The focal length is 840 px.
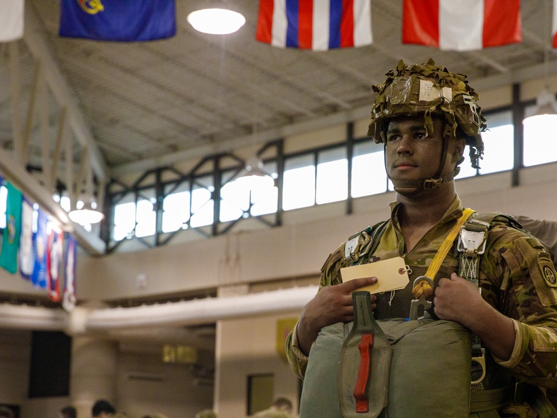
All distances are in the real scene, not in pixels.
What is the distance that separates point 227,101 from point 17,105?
711 cm

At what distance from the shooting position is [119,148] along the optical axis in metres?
26.0

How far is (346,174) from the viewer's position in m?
21.5

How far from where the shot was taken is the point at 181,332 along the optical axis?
939 inches

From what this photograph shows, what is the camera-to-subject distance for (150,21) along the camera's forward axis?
32.6ft

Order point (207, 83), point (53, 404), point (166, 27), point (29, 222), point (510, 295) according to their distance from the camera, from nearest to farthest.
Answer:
point (510, 295) < point (166, 27) < point (29, 222) < point (207, 83) < point (53, 404)

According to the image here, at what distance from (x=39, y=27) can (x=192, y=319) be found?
7.73m

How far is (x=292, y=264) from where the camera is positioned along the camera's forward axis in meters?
21.1

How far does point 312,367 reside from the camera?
2561mm

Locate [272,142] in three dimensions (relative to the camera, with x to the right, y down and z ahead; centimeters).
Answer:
(-16, -184, 2322)

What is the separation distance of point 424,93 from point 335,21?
7.46m

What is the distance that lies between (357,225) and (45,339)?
40.9 feet

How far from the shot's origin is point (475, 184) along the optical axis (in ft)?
63.2

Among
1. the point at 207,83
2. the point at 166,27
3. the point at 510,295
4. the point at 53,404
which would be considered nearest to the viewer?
the point at 510,295

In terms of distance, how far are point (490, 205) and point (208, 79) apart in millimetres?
7458

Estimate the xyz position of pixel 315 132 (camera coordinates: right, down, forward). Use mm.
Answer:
(989, -2032, 22472)

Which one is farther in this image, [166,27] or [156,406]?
[156,406]

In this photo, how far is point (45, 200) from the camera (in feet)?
62.0

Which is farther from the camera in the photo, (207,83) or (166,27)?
(207,83)

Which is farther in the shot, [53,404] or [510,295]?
[53,404]

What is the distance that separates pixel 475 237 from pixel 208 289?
68.6 feet

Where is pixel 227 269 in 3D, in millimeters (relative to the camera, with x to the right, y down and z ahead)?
(-1350, 1613, 22491)

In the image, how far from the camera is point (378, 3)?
16.2 m
